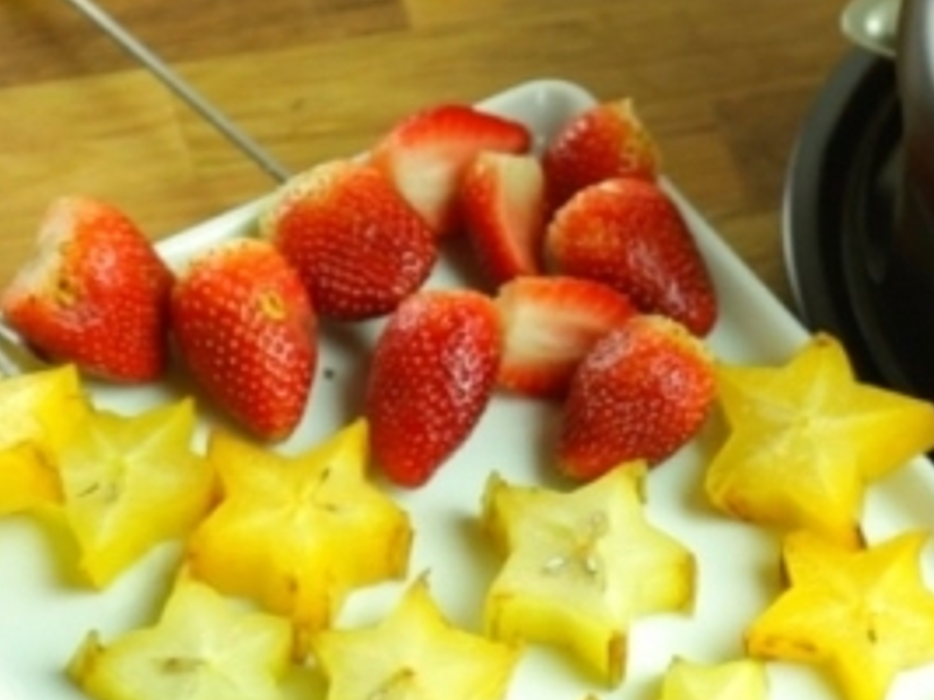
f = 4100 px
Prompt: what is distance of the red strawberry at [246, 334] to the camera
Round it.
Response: Close to 77 cm.

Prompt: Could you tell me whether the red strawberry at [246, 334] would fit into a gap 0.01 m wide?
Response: no

